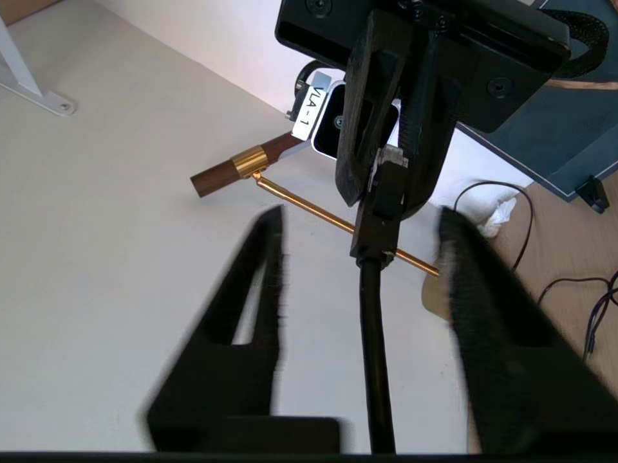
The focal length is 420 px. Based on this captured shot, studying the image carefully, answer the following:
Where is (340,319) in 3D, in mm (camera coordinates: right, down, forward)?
(47, 128, 606)

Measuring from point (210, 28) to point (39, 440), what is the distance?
0.67m

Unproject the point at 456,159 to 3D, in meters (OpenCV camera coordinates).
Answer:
(0.264, -0.127, 0.740)

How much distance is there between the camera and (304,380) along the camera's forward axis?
1.741 feet

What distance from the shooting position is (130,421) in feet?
1.45

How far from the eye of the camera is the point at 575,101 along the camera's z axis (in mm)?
515

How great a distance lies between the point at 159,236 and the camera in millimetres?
587

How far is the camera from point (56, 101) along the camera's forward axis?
0.66 m

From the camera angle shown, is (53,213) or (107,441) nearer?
(107,441)

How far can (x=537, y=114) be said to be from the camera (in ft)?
1.77

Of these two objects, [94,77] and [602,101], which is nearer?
[602,101]

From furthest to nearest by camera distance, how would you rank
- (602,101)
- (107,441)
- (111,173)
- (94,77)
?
(94,77), (111,173), (602,101), (107,441)

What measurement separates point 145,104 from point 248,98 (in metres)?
0.20

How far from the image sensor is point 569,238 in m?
0.58

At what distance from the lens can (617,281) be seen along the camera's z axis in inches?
18.39

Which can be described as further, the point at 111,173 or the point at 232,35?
the point at 232,35

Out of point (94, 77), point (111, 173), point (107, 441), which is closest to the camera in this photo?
point (107, 441)

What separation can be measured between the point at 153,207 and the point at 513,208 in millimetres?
602

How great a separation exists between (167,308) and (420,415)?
0.36 m

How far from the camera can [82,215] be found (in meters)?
0.57

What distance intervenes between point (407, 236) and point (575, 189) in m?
0.28

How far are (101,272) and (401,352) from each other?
1.375ft

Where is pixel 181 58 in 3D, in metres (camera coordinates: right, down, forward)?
(-0.249, -0.342, 0.844)
